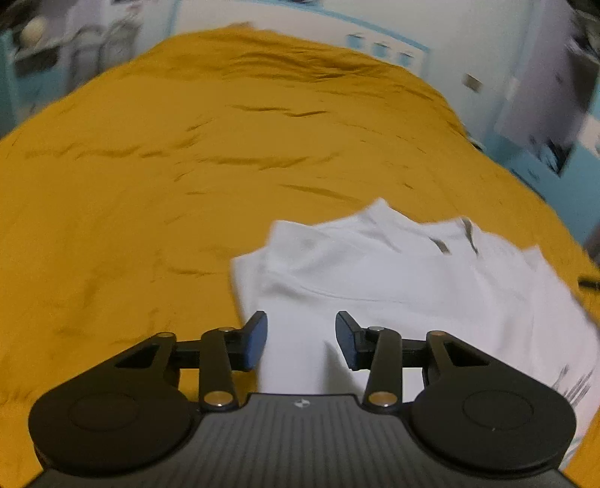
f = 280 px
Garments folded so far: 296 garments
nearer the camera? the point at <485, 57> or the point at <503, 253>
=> The point at <503, 253> is nearer the lens.
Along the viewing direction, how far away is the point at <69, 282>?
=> Somewhere near 16 cm.
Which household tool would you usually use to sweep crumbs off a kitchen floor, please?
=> A broom
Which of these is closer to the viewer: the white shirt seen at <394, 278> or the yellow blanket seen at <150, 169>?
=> The white shirt is nearer the lens.
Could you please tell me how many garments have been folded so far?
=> 296 garments
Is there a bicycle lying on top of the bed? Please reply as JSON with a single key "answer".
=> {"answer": "no"}
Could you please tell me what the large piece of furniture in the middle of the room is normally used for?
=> It is normally used for sleeping or resting on.
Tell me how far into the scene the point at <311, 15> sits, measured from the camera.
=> Around 123 cm.
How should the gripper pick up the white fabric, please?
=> Pinch a raised fold gently.
